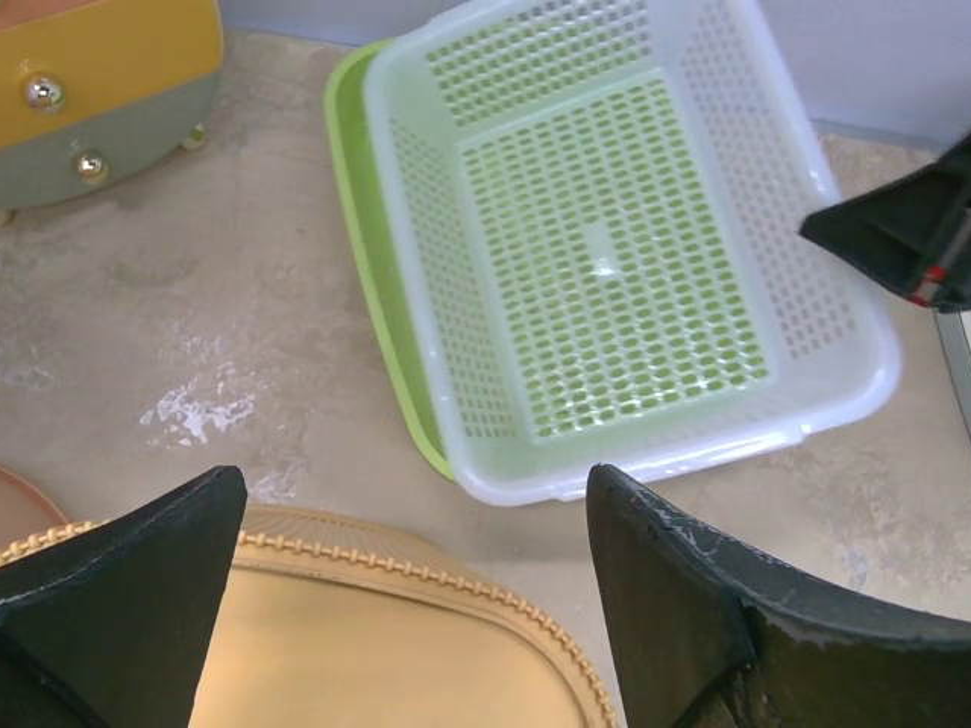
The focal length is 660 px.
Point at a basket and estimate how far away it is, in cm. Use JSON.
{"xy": [648, 337], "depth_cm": 44.8}
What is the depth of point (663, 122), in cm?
46.6
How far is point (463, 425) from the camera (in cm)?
39.1
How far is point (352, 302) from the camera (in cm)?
51.8
